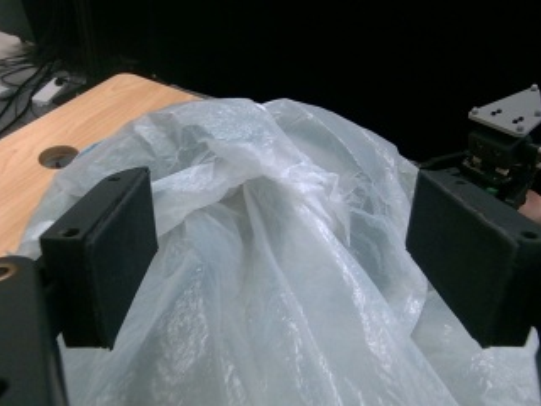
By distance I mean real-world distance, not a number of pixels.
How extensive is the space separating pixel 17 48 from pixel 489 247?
2.375m

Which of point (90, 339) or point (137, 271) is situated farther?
point (137, 271)

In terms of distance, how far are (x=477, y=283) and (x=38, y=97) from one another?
1920mm

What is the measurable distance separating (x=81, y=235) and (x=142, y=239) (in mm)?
30

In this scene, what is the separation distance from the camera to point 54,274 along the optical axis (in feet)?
0.237

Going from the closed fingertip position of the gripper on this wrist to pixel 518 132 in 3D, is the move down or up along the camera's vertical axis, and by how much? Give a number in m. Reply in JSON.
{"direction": "up", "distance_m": 0.055}

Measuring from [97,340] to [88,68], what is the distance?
5.710ft

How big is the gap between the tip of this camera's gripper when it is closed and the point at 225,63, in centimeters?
132.1

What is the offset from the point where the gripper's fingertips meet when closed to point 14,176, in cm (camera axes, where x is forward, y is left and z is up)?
(32.1, 30.9, 2.7)

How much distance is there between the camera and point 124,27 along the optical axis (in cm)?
148.0

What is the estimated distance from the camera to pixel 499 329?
0.240 feet

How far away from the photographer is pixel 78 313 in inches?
2.95

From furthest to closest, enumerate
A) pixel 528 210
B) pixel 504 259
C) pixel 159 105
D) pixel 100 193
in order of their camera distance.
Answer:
pixel 159 105 → pixel 528 210 → pixel 100 193 → pixel 504 259

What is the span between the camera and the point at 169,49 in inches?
56.28

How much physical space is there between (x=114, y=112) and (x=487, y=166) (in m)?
0.507

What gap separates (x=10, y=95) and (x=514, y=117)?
187.5 centimetres

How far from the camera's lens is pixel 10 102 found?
153.7 cm

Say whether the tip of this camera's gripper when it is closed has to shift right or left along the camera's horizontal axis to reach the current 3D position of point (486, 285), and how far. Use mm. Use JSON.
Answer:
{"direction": "right", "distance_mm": 41}

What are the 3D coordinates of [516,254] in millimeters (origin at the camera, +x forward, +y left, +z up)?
(67, -45, -9)

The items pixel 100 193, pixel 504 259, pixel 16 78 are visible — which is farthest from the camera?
pixel 16 78

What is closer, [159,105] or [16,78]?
[159,105]

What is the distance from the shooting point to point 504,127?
1.057 ft

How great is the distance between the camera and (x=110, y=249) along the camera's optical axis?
8.1 cm

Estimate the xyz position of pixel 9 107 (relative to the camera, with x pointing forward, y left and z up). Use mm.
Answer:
(1523, 1112, 407)

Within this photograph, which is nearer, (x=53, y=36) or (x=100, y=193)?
(x=100, y=193)

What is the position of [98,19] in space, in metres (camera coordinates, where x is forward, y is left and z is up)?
(1.404, 0.669, 0.715)

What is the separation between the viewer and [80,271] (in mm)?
72
